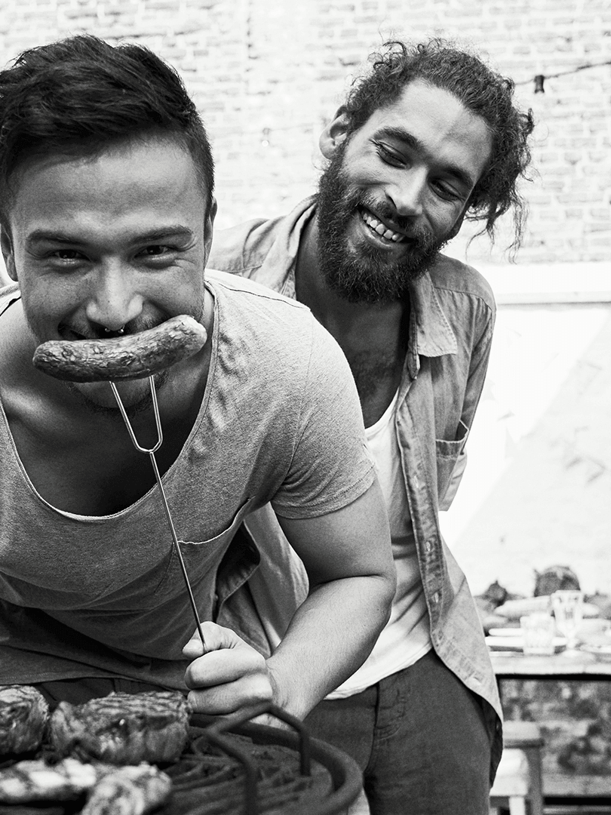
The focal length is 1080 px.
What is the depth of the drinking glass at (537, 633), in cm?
441.8
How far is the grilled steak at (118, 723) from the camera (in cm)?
138.6
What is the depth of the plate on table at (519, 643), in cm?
458.6
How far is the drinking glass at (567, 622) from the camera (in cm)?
471.5
